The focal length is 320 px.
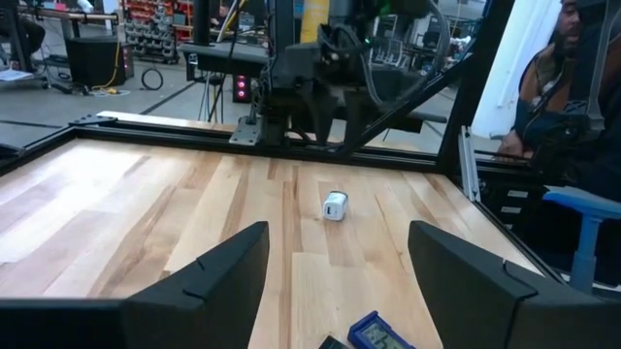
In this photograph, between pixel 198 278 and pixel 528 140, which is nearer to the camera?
pixel 198 278

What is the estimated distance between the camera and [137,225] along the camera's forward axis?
376 mm

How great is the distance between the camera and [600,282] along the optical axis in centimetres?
96.2

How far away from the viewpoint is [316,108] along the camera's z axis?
0.410 m

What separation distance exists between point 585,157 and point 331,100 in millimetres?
627

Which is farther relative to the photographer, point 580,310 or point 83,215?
point 83,215

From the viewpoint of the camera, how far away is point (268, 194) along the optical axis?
0.487 metres

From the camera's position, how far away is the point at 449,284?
0.081m

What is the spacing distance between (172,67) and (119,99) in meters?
1.474

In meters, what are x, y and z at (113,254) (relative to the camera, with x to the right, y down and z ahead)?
(-0.211, 0.081, 0.328)

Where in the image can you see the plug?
(334, 206)

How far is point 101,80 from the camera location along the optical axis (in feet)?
12.294

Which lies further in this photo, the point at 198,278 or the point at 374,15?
the point at 374,15

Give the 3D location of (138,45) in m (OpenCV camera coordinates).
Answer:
(-2.613, -1.980, 4.648)

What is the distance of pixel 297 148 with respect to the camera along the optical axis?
2.060 feet

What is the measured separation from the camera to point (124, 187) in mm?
448

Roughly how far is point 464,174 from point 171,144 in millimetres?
559

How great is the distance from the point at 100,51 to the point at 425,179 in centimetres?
432.5
